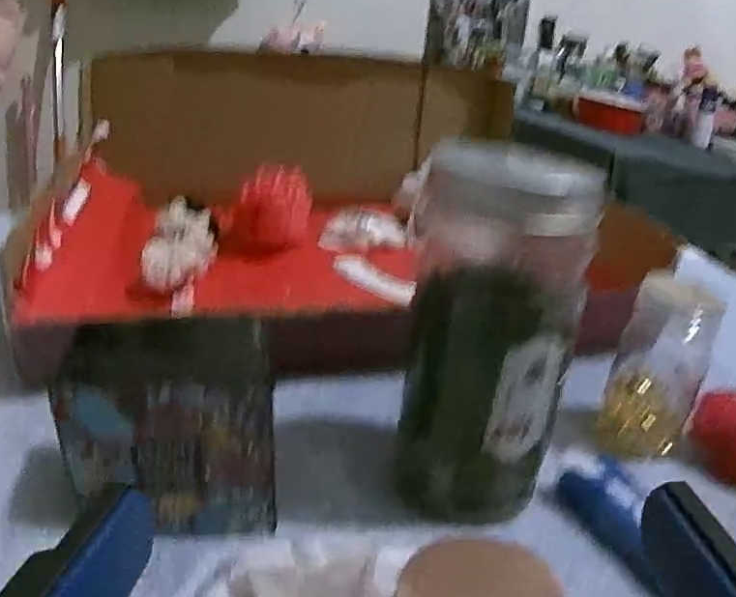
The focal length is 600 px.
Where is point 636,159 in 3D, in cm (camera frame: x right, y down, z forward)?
(46.8, -24.7, 94.4)

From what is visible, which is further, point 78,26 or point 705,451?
point 78,26

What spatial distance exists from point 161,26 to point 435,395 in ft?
4.382

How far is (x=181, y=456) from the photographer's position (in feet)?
0.561

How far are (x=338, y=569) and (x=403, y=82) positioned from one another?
1.371ft

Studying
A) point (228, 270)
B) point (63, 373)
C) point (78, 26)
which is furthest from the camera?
point (78, 26)

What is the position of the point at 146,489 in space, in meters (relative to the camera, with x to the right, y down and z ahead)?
(-0.071, 0.060, 0.174)

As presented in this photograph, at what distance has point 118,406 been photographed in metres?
0.160

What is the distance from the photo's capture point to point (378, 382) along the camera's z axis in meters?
0.283

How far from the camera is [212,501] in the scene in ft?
0.595

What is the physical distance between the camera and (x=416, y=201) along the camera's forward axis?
0.462 meters

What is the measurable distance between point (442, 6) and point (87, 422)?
58.96 inches

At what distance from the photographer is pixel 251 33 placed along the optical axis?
130.2cm

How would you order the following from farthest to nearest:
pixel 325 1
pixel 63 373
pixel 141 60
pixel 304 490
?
pixel 325 1, pixel 141 60, pixel 304 490, pixel 63 373

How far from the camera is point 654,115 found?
52.28 inches

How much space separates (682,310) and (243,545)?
0.627 ft

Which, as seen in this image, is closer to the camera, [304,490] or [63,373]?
[63,373]

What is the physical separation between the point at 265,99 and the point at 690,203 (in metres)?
0.903

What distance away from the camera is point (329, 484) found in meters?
0.218

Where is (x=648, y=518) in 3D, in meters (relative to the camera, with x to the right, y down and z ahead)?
(0.055, 0.043, 0.102)

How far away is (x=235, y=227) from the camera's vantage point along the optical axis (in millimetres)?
404

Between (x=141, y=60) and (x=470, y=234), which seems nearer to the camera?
(x=470, y=234)

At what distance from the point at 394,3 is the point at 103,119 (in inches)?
44.92
